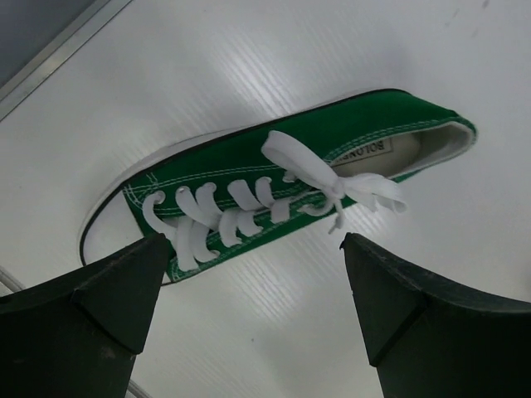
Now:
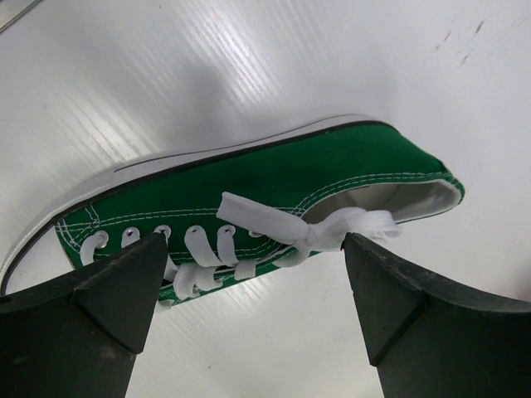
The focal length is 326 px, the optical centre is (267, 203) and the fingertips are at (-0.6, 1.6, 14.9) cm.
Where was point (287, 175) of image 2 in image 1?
[314, 134]
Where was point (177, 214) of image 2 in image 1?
[221, 173]
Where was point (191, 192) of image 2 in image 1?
[234, 154]
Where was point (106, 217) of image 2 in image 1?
[163, 180]
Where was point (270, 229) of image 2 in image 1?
[303, 171]
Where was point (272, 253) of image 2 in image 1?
[303, 192]
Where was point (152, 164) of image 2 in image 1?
[202, 138]
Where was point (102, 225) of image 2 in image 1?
[160, 186]
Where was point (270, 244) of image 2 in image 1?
[302, 186]
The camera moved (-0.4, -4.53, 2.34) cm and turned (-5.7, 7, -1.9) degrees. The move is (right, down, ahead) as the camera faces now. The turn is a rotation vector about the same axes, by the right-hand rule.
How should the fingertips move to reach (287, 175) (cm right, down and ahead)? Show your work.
Match in image 1: (314, 134)
Lens distortion: small
Corrected for the turn = (314, 134) rotated by (5.7, -7, 1.9) degrees = (277, 101)
Parallax in y = 101 - 175 = -74 px
Pixels from centre = 101 - 203 = -102 px
Depth = (focal length × move down - pixels from centre × move ahead) / parallax = (326 × (-4.53) - (-102) × 2.34) / (-74) = (-1476.78 - (-238.68)) / (-74) = -1238.1 / (-74) = 16.7 cm
Right of the camera = (x - centre x) × depth / focal length = (287 - 267) × 16.7 / 326 = 1.0 cm
Down from the camera = (y - centre y) × depth / focal length = (175 - 203) × 16.7 / 326 = -1.4 cm
From the fingertips = (right, down, depth) - fingertips = (1.0, -1.4, 16.7) - (-0.6, 1.6, 14.9) = (1.6, -3.0, 1.8) cm
Is that point where the fingertips would close? no
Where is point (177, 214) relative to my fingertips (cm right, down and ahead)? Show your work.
Match in image 1: (221, 173)
Lens distortion: small
Corrected for the turn = (221, 173) rotated by (5.7, -7, 1.9) degrees = (180, 136)
Parallax in y = 136 - 214 = -78 px
Pixels from centre = 136 - 203 = -67 px
Depth = (focal length × move down - pixels from centre × move ahead) / parallax = (326 × (-4.53) - (-67) × 2.34) / (-78) = (-1476.78 - (-156.78)) / (-78) = -1320 / (-78) = 16.9 cm
Right of the camera = (x - centre x) × depth / focal length = (177 - 267) × 16.9 / 326 = -4.7 cm
Down from the camera = (y - centre y) × depth / focal length = (214 - 203) × 16.9 / 326 = 0.6 cm
From the fingertips = (right, down, depth) - fingertips = (-4.7, 0.6, 16.9) - (-0.6, 1.6, 14.9) = (-4.1, -1.0, 2.0) cm
Is that point where the fingertips would close? no
